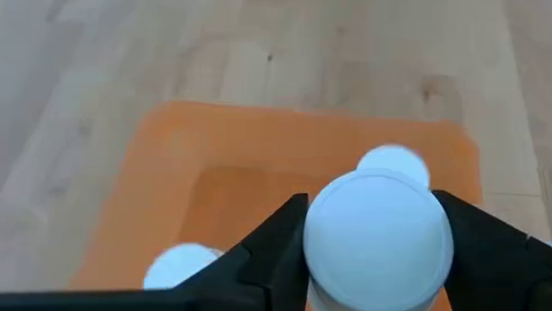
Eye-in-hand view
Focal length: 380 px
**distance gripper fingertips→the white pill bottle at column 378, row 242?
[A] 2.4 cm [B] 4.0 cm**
[A] 2.4 cm

